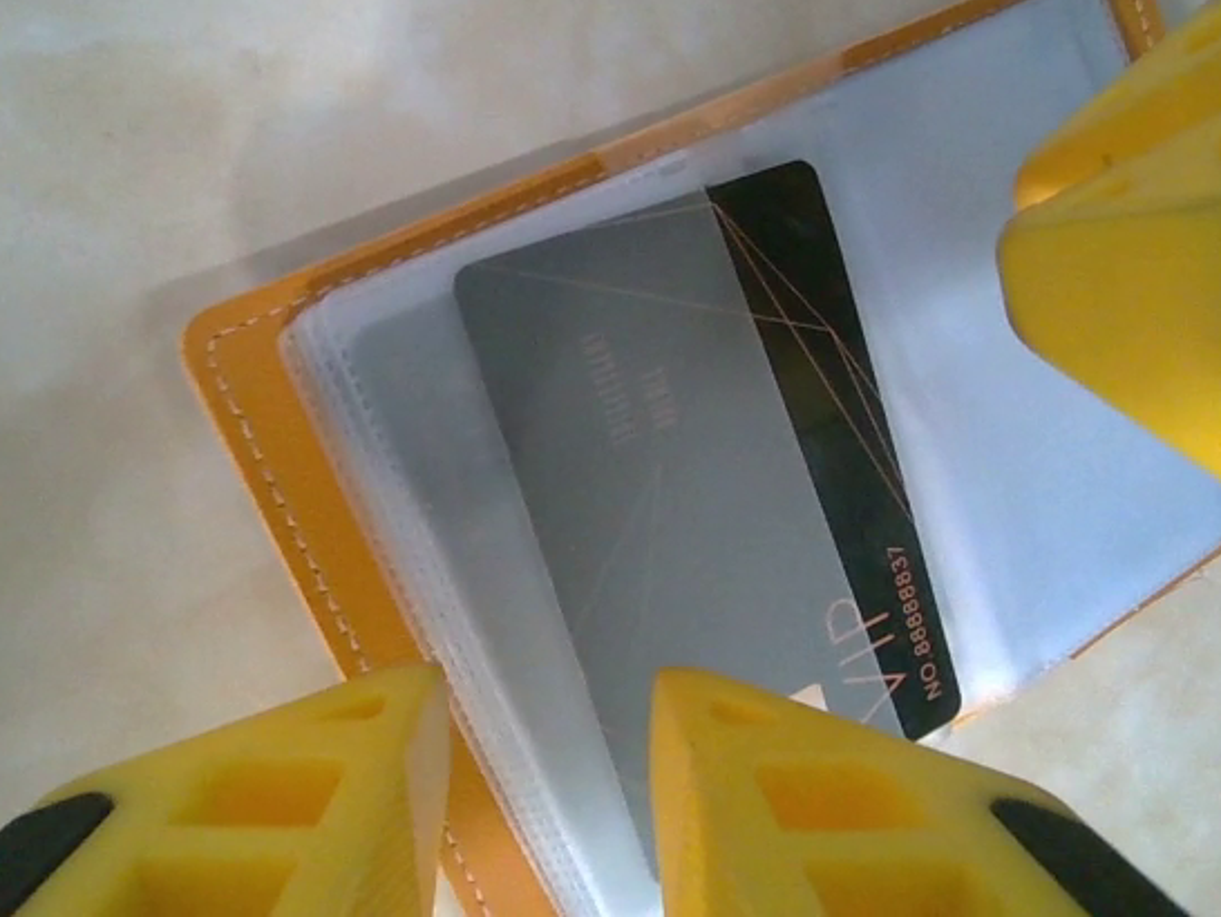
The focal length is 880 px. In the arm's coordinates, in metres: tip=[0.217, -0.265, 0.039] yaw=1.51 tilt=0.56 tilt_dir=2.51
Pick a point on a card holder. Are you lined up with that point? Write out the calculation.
Card holder: at (385, 430)
Going straight down, the gripper lands at: (501, 658)
Gap right in the image ≈ -0.015 m
Gap up in the image ≈ 0.029 m
Image right, in the arm's axes = (cos(yaw), sin(yaw)) = (cos(1.51), sin(1.51)) = (0.061, 0.998)
Image up, in the arm's axes = (-sin(yaw), cos(yaw)) = (-0.998, 0.061)
Move = gap right · image right + gap up · image up = -0.015 · (0.061, 0.998) + 0.029 · (-0.998, 0.061) = (-0.030, -0.013) m
Goal = tip + move = (0.217, -0.265) + (-0.030, -0.013) = (0.187, -0.278) m
Length of the move = √((-0.030)² + (-0.013)²) = 0.033 m
Lined up (within 0.02 m)? 0.033 ≥ 0.02, so no
